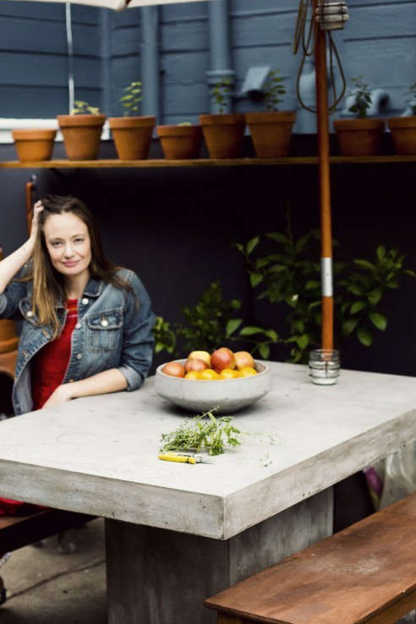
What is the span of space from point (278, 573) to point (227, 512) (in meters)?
0.41

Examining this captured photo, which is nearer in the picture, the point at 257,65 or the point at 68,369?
the point at 68,369

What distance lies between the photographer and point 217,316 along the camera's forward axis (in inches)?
214

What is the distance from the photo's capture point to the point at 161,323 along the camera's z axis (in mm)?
5196

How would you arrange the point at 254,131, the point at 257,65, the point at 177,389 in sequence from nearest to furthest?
the point at 177,389 < the point at 254,131 < the point at 257,65

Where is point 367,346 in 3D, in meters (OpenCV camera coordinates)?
(0.69, 0.15, 5.18)

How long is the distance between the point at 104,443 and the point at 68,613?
114cm

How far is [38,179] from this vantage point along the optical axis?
21.0 feet

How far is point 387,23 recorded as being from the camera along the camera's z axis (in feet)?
19.5

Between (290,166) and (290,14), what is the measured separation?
3.76 feet

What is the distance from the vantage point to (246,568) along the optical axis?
11.3 ft

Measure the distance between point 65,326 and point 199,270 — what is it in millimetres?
1772

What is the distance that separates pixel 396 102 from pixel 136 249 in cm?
150

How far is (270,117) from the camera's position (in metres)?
5.25

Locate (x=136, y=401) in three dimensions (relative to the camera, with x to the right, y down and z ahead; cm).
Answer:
(-23, 29, 391)

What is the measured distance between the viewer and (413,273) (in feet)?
16.4

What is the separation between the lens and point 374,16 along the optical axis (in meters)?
5.97

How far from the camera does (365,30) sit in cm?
599

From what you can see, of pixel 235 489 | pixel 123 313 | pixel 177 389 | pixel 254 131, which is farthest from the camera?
pixel 254 131

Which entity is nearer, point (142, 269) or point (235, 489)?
point (235, 489)

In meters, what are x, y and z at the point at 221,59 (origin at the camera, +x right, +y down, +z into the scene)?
(0.07, -1.35, 6.39)

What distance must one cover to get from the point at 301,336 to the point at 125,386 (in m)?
1.19

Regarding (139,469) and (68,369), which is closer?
(139,469)
